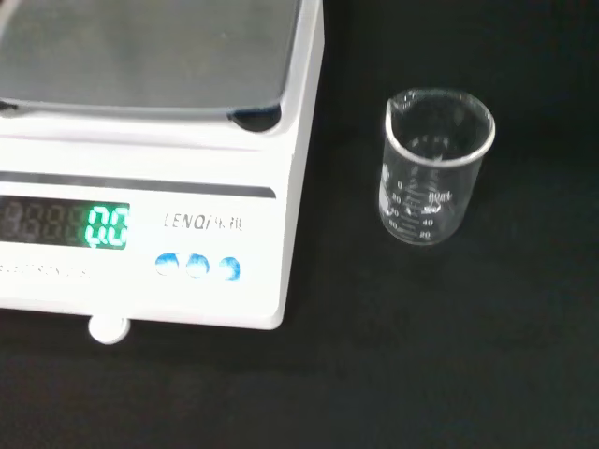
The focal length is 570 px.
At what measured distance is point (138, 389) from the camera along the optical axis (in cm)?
29.3

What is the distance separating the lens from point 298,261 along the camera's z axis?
1.079ft

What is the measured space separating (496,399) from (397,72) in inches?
9.32

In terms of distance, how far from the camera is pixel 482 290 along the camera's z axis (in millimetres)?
313

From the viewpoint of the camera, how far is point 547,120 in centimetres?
38.0

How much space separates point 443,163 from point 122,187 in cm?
16.5

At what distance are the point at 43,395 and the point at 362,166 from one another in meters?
0.223

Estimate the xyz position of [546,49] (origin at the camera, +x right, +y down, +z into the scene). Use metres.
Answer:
(0.177, -0.128, 0.418)

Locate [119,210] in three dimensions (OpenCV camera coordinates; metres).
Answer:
(-0.096, -0.008, 0.301)

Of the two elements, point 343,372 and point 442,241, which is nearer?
point 343,372

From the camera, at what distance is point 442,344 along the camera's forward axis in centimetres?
29.7

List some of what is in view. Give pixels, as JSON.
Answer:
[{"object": "beaker", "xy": [433, 168]}]

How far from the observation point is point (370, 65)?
41.7cm

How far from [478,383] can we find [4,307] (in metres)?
0.251

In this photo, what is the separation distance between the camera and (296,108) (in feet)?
1.050

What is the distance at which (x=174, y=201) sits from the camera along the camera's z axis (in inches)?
11.72

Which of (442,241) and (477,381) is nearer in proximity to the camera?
(477,381)
